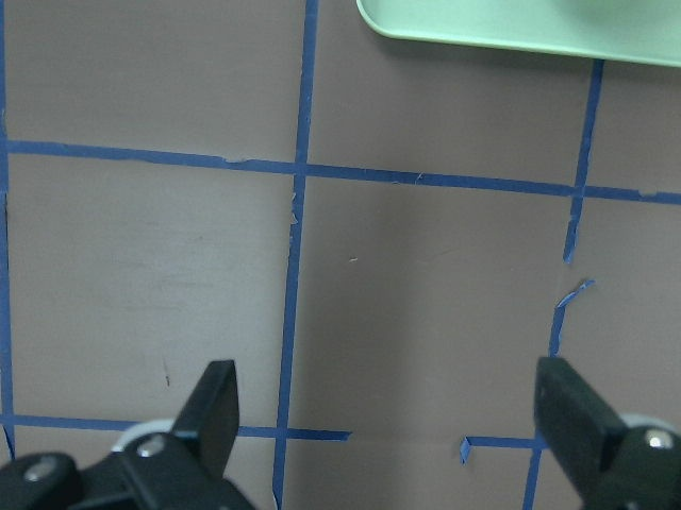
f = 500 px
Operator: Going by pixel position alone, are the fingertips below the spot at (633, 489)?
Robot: No.
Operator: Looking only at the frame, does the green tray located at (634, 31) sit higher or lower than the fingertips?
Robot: Higher.
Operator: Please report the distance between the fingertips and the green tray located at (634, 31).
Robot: About 400 millimeters.
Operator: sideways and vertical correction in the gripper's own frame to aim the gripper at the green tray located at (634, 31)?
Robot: Right: 217 millimeters, up: 166 millimeters.
